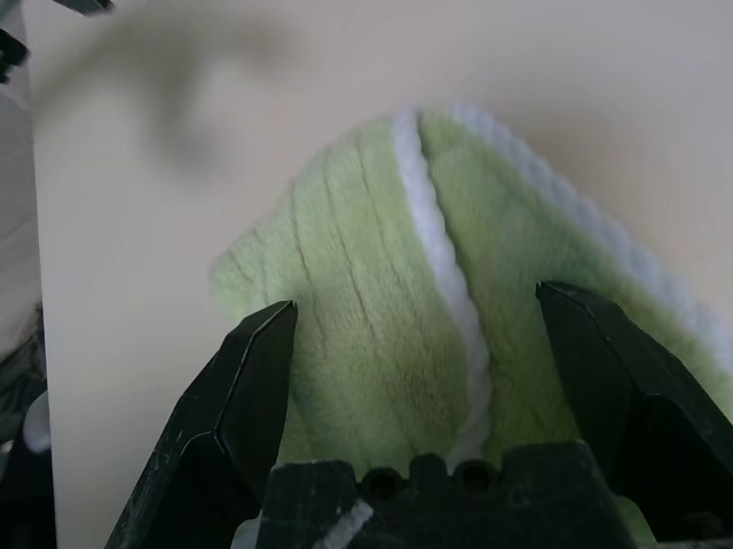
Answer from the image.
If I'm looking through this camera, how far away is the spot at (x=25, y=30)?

~378 mm

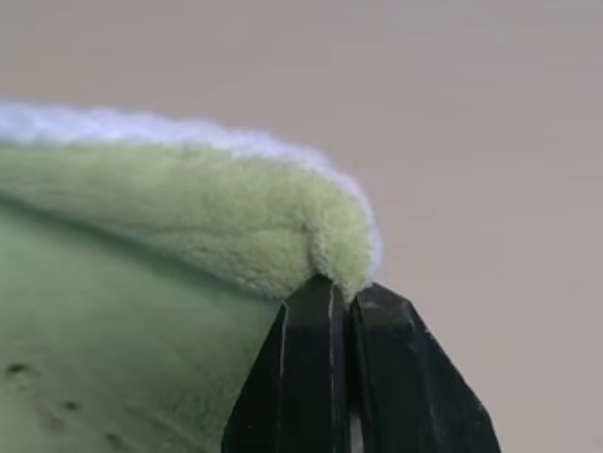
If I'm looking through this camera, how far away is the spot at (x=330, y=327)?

~110 mm

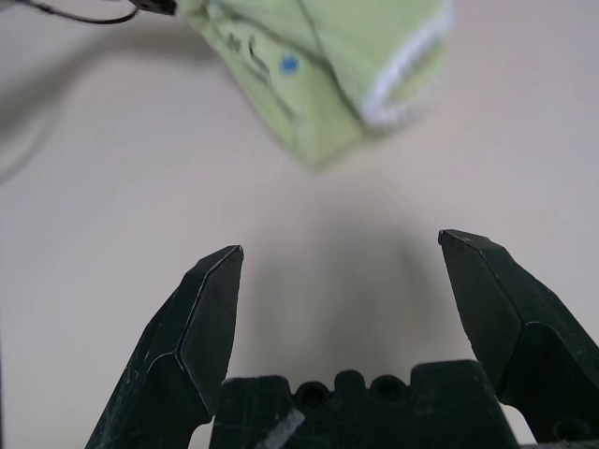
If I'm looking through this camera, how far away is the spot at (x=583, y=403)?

~65 mm

